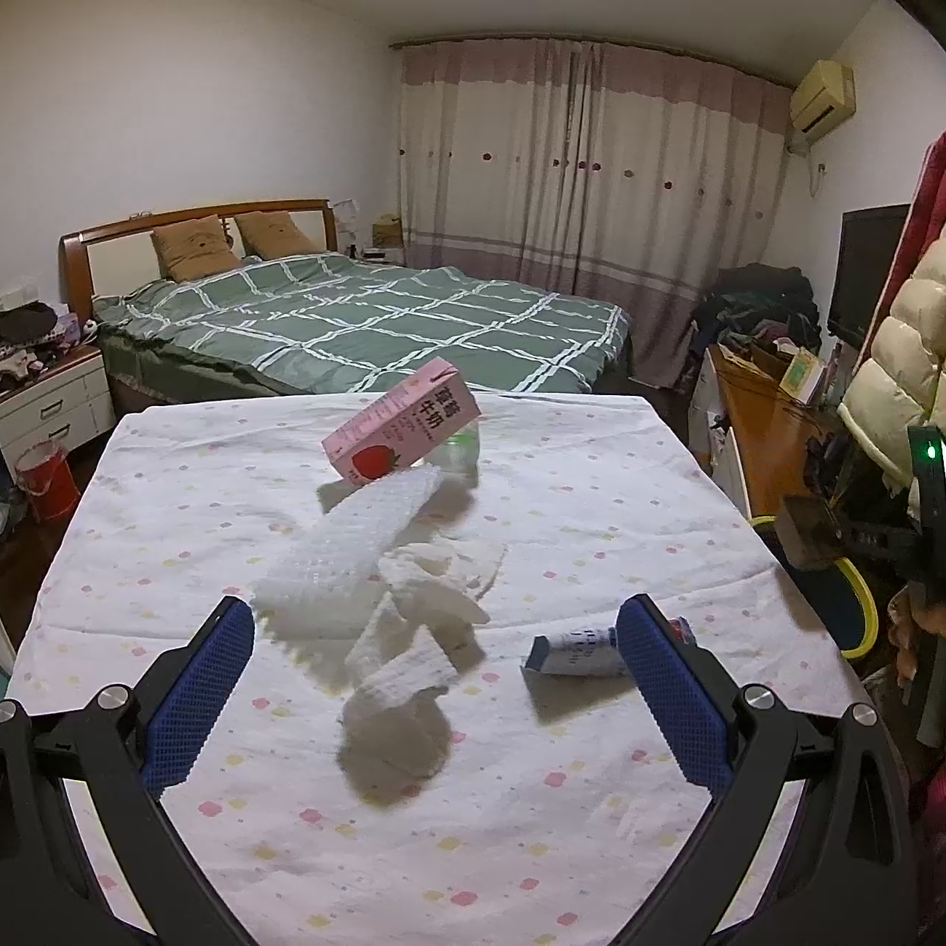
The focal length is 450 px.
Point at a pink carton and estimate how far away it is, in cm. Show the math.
Location: (431, 405)
Edge pixels: (339, 473), (463, 381)
Size in pixels = √((463 - 339)² + (473 - 381)²) = 154 px
True size ≈ 12.2 cm
Depth = focal length × true size / size in pixels = 450 × 12.2 / 154 = 35.6 cm
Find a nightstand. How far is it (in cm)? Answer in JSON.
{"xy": [63, 405], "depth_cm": 137.2}
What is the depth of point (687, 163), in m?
2.036
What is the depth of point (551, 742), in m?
0.201
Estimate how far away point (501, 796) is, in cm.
17.5
